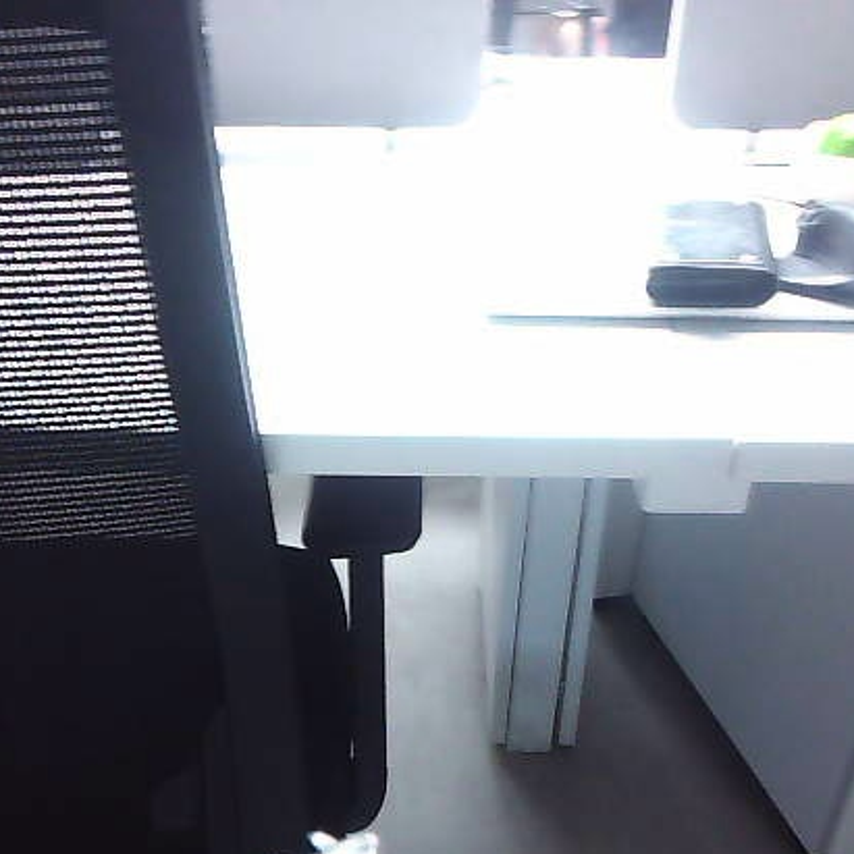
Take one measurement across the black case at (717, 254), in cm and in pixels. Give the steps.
True span ~ 7.4 cm
Edges: (663, 254), (771, 254)
Span in pixels = 771 - 663 = 108 px
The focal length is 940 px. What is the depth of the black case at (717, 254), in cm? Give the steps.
Distance = focal length * true span / span in pixels = 940 * 7.4 / 108 = 64.4 cm
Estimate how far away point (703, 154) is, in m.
1.118
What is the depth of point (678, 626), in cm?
155.0
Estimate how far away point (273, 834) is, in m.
0.595
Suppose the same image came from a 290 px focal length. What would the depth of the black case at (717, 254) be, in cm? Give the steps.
Distance = focal length * true span / span in pixels = 290 * 7.4 / 108 = 19.9 cm
